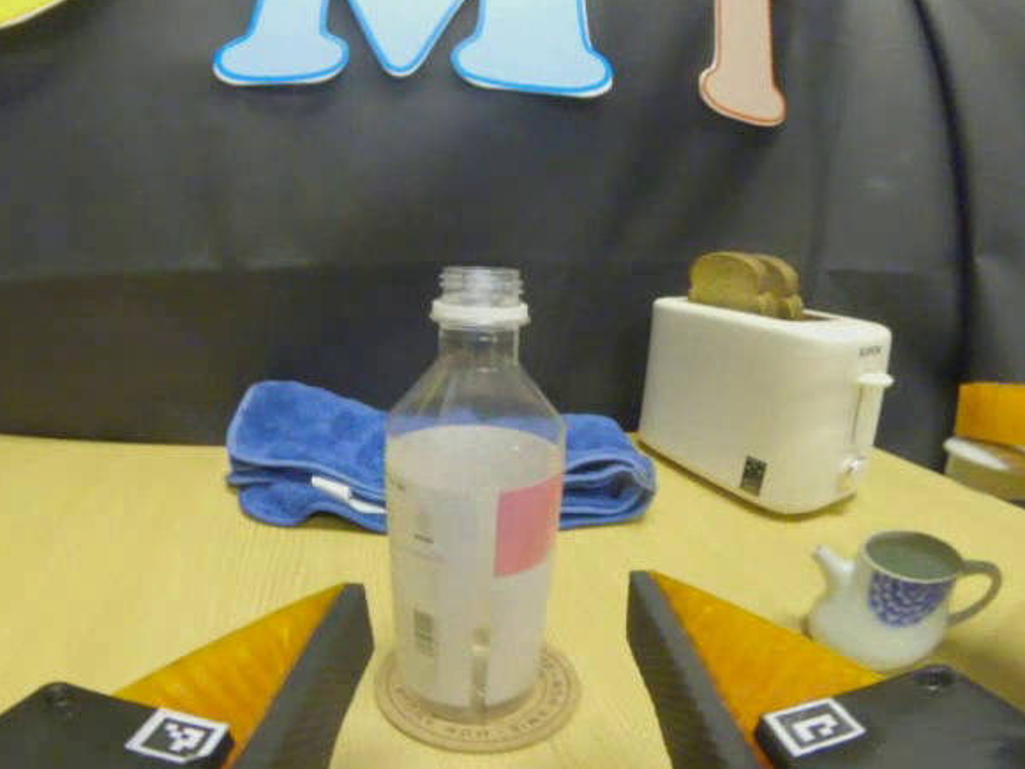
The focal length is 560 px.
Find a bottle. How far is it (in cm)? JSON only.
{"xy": [478, 434], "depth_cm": 16.4}
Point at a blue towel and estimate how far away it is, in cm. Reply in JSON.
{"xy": [306, 434], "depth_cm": 42.7}
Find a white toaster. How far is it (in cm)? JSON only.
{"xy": [761, 408], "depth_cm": 39.4}
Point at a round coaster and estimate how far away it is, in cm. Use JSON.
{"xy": [526, 722], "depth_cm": 18.4}
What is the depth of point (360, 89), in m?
0.443
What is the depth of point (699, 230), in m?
0.558
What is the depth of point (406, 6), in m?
0.433
